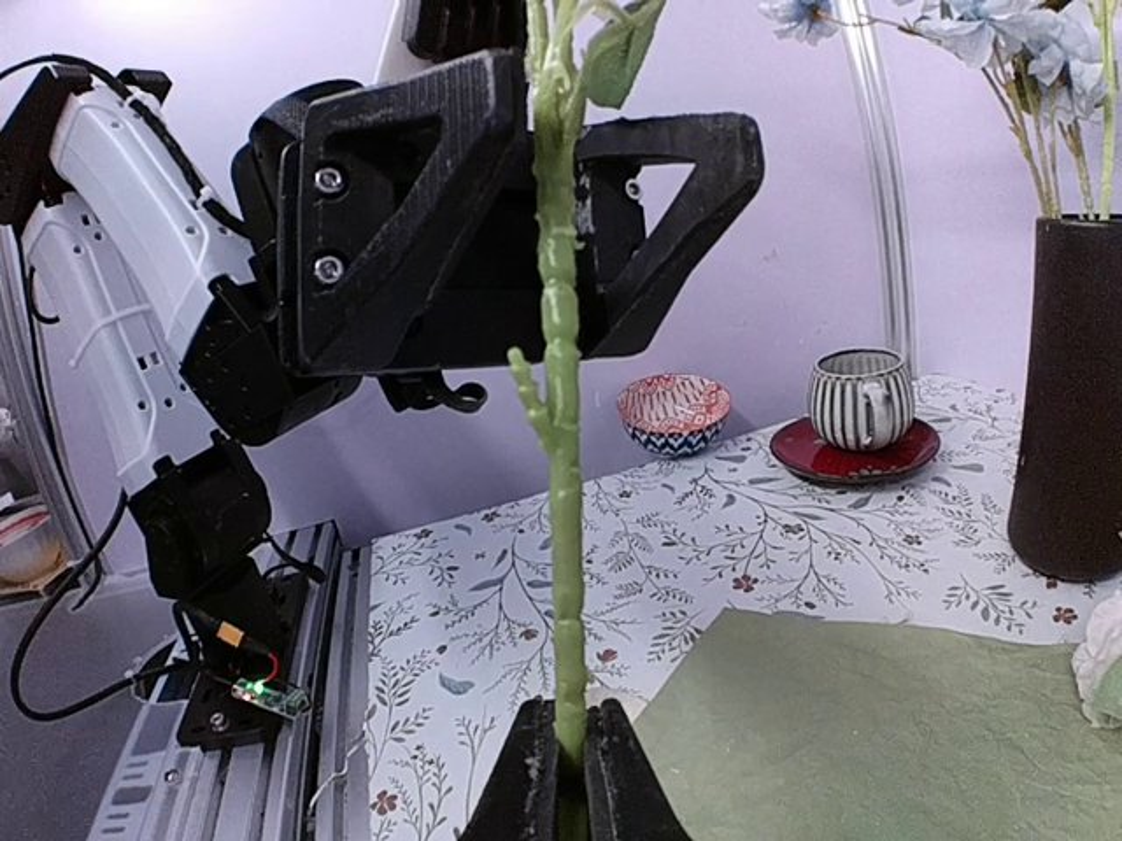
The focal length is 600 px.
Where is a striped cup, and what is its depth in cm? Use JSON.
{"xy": [863, 398], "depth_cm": 45.4}
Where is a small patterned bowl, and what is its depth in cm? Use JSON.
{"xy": [672, 412], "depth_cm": 60.0}
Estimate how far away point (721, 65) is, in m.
0.57
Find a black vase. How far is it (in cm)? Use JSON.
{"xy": [1065, 512], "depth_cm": 25.9}
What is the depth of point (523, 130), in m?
0.08
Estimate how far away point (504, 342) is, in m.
0.15
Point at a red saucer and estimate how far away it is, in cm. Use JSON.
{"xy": [800, 451], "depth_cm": 51.1}
